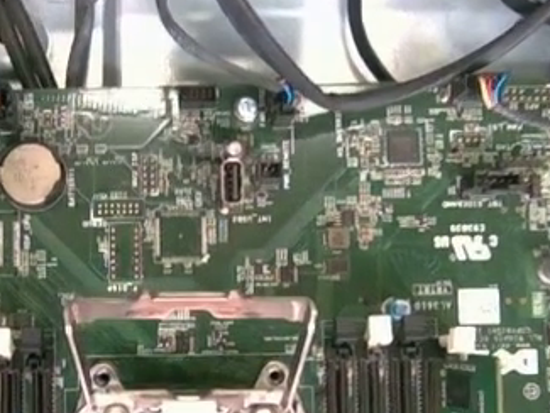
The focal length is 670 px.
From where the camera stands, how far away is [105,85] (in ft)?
0.78

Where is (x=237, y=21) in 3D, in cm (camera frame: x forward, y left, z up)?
(18.0, 1.0, 4.8)

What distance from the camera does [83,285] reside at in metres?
0.21

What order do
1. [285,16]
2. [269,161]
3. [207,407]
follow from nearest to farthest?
[207,407] → [269,161] → [285,16]

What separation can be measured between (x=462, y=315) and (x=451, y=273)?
0.01 meters

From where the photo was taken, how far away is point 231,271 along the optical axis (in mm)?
219

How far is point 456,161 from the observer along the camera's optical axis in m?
0.23

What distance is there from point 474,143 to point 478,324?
6.0 centimetres

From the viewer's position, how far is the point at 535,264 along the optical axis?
23.2cm

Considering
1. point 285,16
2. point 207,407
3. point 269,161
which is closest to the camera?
point 207,407

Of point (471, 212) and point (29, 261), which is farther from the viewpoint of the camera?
point (471, 212)

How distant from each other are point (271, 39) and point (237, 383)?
0.343 feet

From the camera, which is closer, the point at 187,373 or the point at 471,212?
the point at 187,373

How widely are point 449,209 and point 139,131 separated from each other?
105 mm

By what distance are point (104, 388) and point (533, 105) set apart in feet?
0.56

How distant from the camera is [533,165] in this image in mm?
237

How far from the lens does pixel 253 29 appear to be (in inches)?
7.16

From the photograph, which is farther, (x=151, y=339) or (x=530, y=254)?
(x=530, y=254)

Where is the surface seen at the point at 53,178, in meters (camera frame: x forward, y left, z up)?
(0.210, 0.071, 0.009)

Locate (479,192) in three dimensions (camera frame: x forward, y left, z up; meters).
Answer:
(0.232, -0.065, 0.004)

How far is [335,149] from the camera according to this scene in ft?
0.76

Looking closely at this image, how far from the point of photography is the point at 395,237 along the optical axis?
0.747ft

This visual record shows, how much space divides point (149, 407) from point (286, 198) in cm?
8.0
